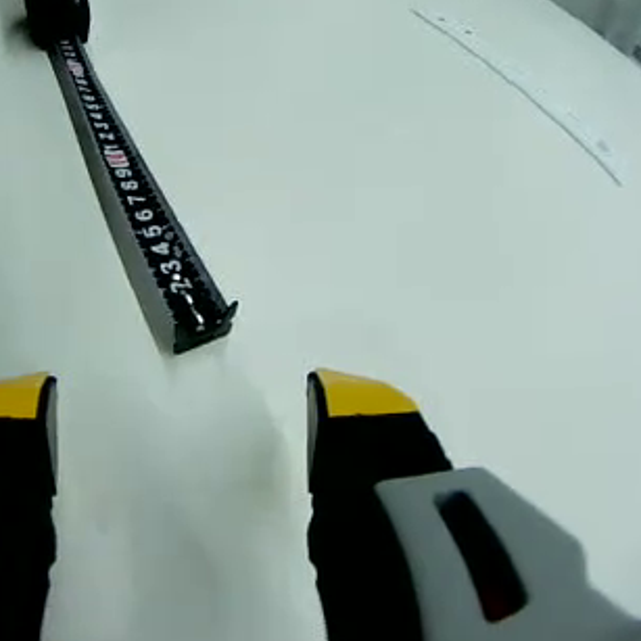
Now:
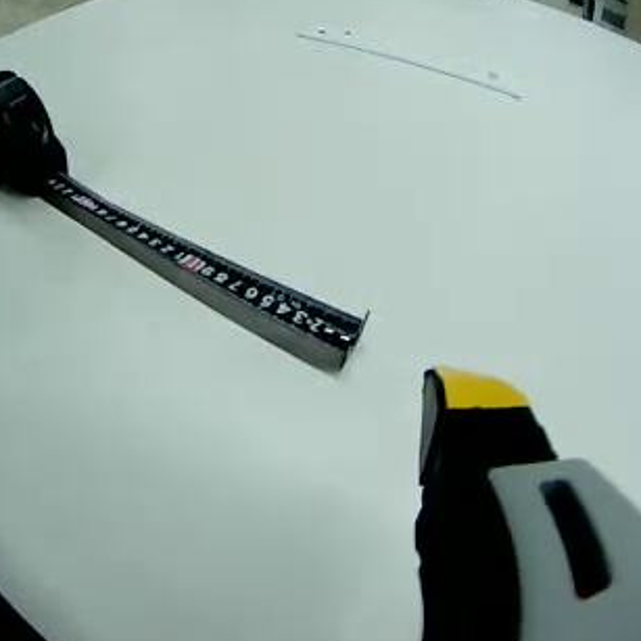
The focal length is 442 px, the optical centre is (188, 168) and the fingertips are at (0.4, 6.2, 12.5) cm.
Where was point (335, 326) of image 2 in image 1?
[199, 299]
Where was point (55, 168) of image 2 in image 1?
[74, 31]
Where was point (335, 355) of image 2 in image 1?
[171, 335]
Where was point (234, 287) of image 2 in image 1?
[133, 200]
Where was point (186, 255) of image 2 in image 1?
[118, 150]
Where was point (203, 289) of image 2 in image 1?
[106, 188]
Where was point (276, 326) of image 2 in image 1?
[139, 265]
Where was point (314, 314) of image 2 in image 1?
[187, 272]
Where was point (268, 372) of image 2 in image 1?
[105, 308]
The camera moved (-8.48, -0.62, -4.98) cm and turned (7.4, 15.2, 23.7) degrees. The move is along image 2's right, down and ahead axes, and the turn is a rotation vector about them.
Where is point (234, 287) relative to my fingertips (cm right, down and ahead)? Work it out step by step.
Match in image 1: (133, 200)
Lens distortion: small
Corrected for the turn = (133, 200) rotated by (-7.4, -15.2, -23.7) degrees = (40, 308)
Parallax in x = 40 − 234 = -194 px
Pixels from centre = 40 − 188 = -148 px
Depth = (focal length × move right − pixels from centre × move ahead) ÷ parallax = (442 × (-8.48) − (-148) × (-4.98)) ÷ (-194) = (-3748.16 − 737.04) ÷ (-194) = -4485.2 ÷ (-194) = 23.1 cm
Right of the camera ≈ 2.5 cm
Down from the camera ≈ 6.4 cm
Offset = (right, down, depth) − fingertips = (2.5, 6.4, 23.1) − (0.4, 6.2, 12.5) = (2.1, 0.2, 10.6) cm
Between the fingers? no
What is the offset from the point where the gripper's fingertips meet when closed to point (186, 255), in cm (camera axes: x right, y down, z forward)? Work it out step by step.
Match in image 1: (118, 150)
Lens distortion: small
Corrected for the turn = (118, 150) rotated by (-7.4, -15.2, -23.7) degrees = (3, 265)
Parallax in x = 3 − 186 = -183 px
Pixels from centre = 3 − 188 = -185 px
Depth = (focal length × move right − pixels from centre × move ahead) ÷ parallax = (442 × (-8.48) − (-185) × (-4.98)) ÷ (-183) = (-3748.16 − 921.3) ÷ (-183) = -4669.46 ÷ (-183) = 25.5 cm
Right of the camera = (x − centre x) × depth ÷ focal length = (186 − 188) × 25.5 ÷ 442 = -0.1 cm
Down from the camera = (y − centre y) × depth ÷ focal length = (255 − 168) × 25.5 ÷ 442 = 5.0 cm
Offset = (right, down, depth) − fingertips = (-0.1, 5.0, 25.5) − (0.4, 6.2, 12.5) = (-0.5, -1.2, 13.0) cm
Between the fingers? no
